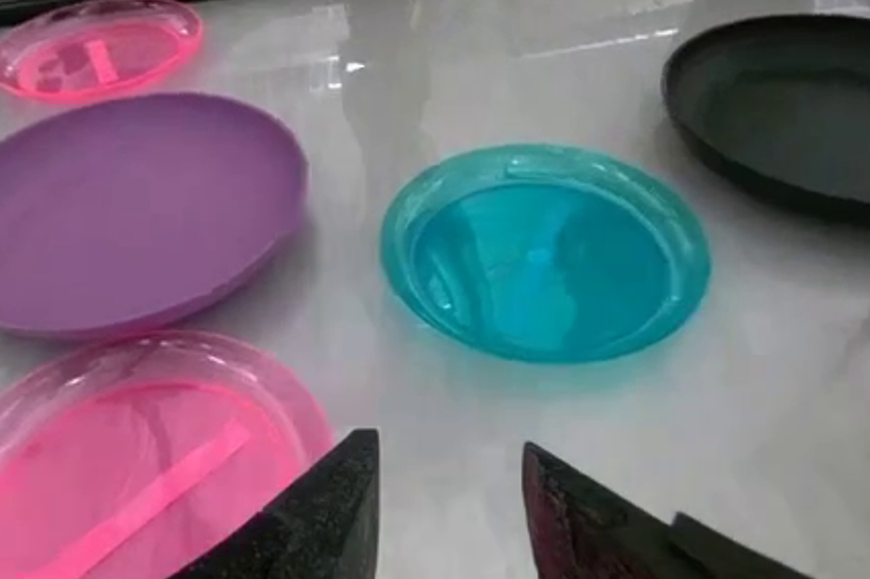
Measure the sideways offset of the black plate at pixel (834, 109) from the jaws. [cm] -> Right 25.7 centimeters
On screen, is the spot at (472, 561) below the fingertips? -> Yes
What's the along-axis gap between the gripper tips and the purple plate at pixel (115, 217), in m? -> 0.269 meters
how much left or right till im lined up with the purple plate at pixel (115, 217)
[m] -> Left 0.157 meters
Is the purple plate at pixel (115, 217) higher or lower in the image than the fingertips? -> Higher
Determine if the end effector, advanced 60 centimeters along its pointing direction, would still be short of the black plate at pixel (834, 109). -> No
